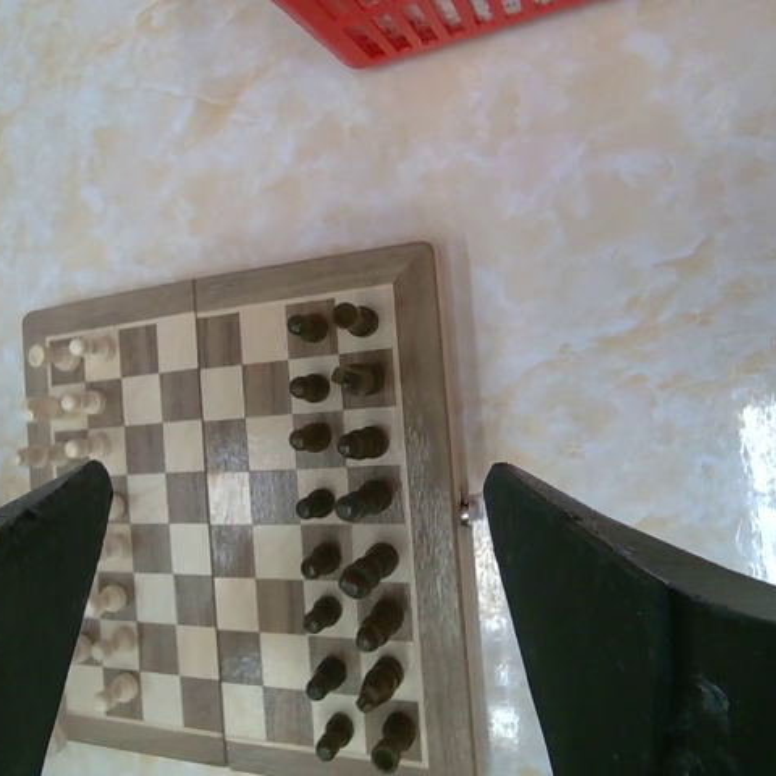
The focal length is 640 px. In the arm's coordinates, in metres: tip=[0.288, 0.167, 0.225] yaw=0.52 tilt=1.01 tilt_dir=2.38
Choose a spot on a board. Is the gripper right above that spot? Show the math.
Board: at (201, 416)
Spot straight below the gripper: (456, 459)
Error right in the picture: about -0.149 m
Error up in the picture: about 0.023 m
Picture right, in the arm's axes = (cos(yaw), sin(yaw)) = (cos(0.52), sin(0.52)) = (0.868, 0.497)
Picture up, in the arm's axes = (-sin(yaw), cos(yaw)) = (-0.497, 0.868)
Move = error right * picture right + error up * picture up = -0.149 * (0.868, 0.497) + 0.023 * (-0.497, 0.868) = (-0.141, -0.054) m
New position = tip + move = (0.288, 0.167) + (-0.141, -0.054) = (0.147, 0.113) m
Length of the move = sqrt((-0.141)^2 + (-0.054)^2) = 0.151 m
Lined up (within 0.02 m)? 0.151 >= 0.02, so no
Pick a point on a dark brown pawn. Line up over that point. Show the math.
Dark brown pawn: at (330, 674)
Spot straight below the gripper: (456, 459)
Error right in the picture: about -0.066 m
Error up in the picture: about -0.115 m
Picture right, in the arm's axes = (cos(yaw), sin(yaw)) = (cos(0.52), sin(0.52)) = (0.868, 0.497)
Picture up, in the arm's axes = (-sin(yaw), cos(yaw)) = (-0.497, 0.868)
Move = error right * picture right + error up * picture up = -0.066 * (0.868, 0.497) + (-0.115) * (-0.497, 0.868) = (0.000, -0.133) m
New position = tip + move = (0.288, 0.167) + (0.000, -0.133) = (0.288, 0.034) m
Length of the move = sqrt(0.000^2 + (-0.133)^2) = 0.133 m
Lined up before moving (within 0.02 m)? 0.133 >= 0.02, so no
